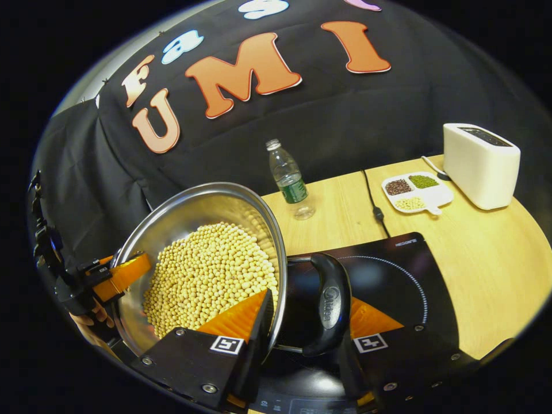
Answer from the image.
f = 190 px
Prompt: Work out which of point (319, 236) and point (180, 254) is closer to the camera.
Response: Point (180, 254) is closest.

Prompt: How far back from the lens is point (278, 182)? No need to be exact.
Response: 0.44 meters, roughly.

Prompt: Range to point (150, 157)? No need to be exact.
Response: Close to 0.74 meters.

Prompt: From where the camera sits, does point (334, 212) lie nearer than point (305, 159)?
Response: yes

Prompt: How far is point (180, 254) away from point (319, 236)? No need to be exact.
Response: Just about 0.29 meters.

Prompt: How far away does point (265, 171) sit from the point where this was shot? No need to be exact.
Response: It's about 0.72 meters away.

